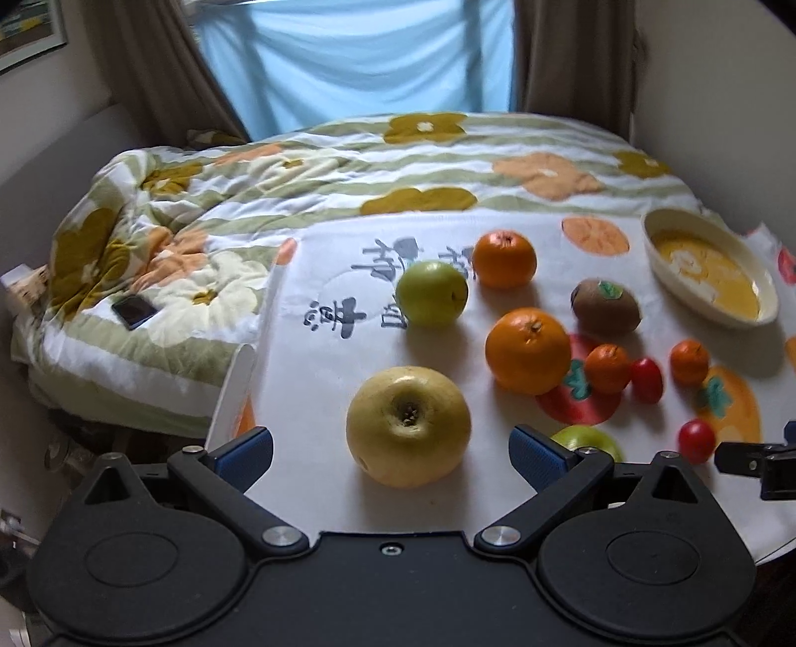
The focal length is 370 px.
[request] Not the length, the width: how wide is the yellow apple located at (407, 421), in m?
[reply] 0.068 metres
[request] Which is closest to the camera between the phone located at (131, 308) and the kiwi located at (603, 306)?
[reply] The kiwi
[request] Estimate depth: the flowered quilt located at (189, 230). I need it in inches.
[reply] 33.0 inches
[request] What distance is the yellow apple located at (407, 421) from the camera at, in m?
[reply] 0.188 metres
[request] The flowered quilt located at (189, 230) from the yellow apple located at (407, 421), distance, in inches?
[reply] 35.9 inches
